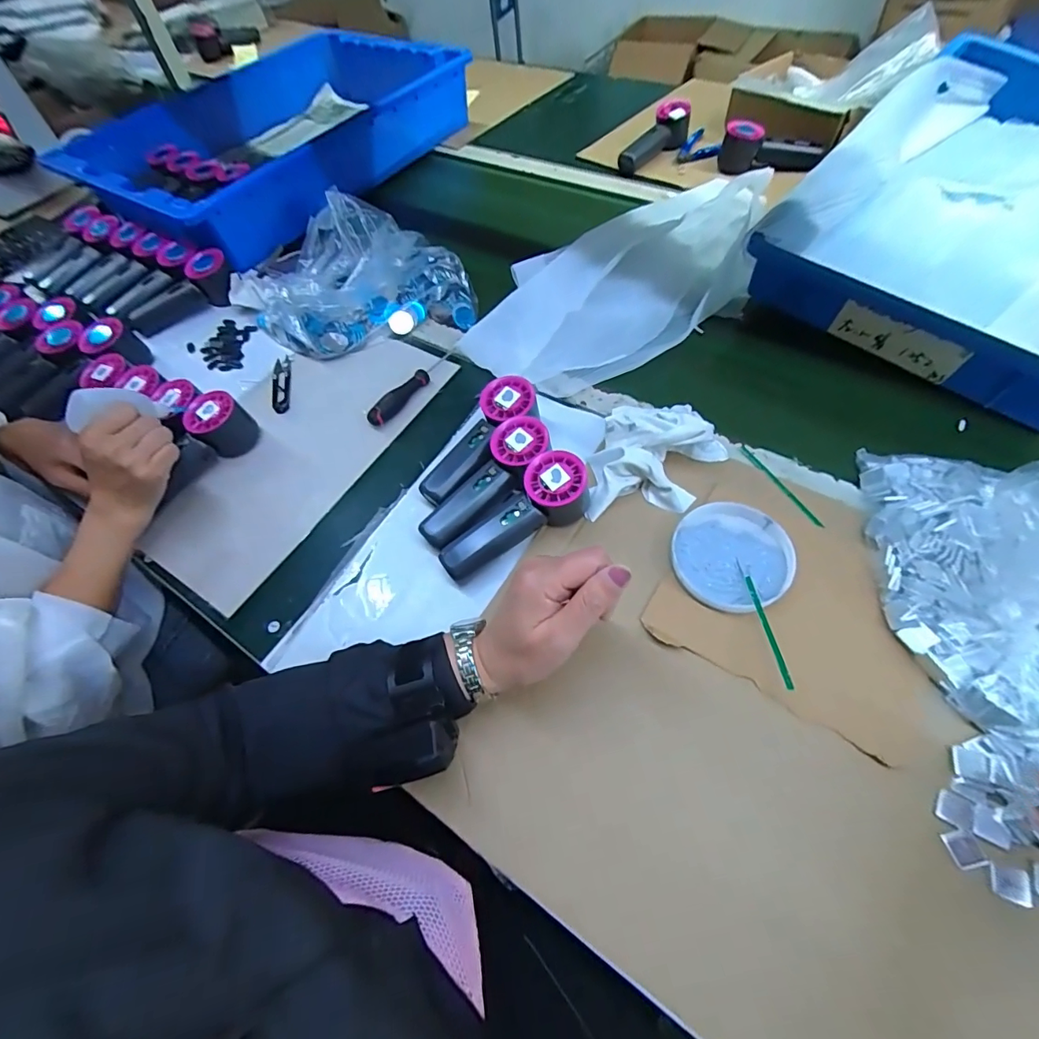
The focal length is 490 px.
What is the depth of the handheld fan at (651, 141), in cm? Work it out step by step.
Edge pixels: (688, 100), (628, 177)
Real size: about 16.8 cm
Size in the image = sqrt((688 - 628)^2 + (177 - 100)^2) = 98 px
Depth = focal length * real size / size in the image = 490 * 16.8 / 98 = 84.0 cm
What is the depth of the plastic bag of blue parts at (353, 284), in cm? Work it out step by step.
Edge pixels: (229, 295), (475, 295)
Real size: about 33.0 cm
Size in the image = 475 - 229 = 246 px
Depth = focal length * real size / size in the image = 490 * 33.0 / 246 = 65.7 cm
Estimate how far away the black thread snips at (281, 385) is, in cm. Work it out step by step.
Edge pixels: (281, 360), (281, 414)
Real size: about 6.8 cm
Size in the image = 414 - 360 = 54 px
Depth = focal length * real size / size in the image = 490 * 6.8 / 54 = 61.7 cm
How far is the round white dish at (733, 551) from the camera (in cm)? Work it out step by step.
Edge pixels: (670, 557), (796, 557)
Real size: about 11.1 cm
Size in the image = 796 - 670 = 126 px
Depth = focal length * real size / size in the image = 490 * 11.1 / 126 = 43.2 cm
